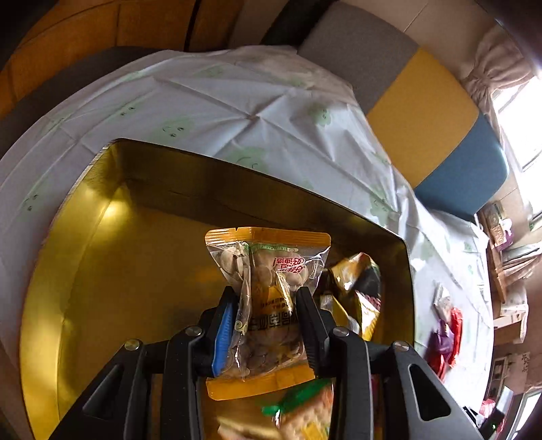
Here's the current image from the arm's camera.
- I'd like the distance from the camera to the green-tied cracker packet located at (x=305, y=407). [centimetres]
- About 10.9 centimetres.
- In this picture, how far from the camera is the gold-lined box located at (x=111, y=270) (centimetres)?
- About 12.4 centimetres.
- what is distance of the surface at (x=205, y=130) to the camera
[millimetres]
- About 210 millimetres.
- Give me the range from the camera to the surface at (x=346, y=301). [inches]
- About 5.6 inches.
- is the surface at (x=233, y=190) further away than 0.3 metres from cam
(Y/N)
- N.
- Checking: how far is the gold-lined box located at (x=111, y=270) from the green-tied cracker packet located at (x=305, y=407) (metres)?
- About 0.173 metres.
